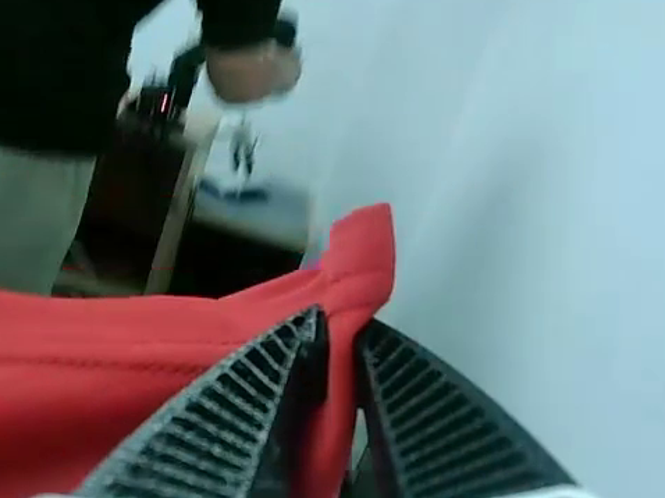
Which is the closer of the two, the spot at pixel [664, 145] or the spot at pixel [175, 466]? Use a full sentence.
When the spot at pixel [664, 145] and the spot at pixel [175, 466] are compared by distance to the camera, the closer is the spot at pixel [175, 466].
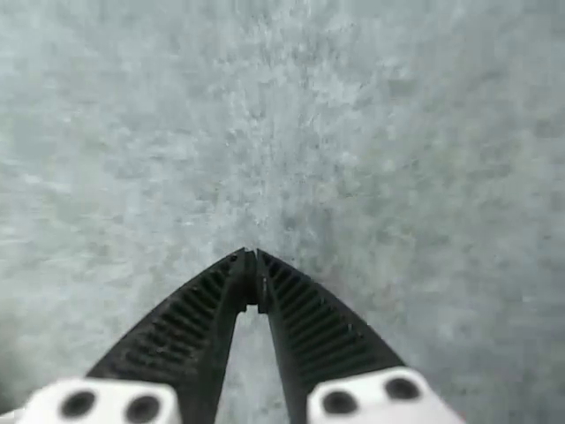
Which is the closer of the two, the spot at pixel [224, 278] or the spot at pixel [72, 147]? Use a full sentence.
When the spot at pixel [224, 278] and the spot at pixel [72, 147] are compared by distance to the camera, the closer is the spot at pixel [224, 278].
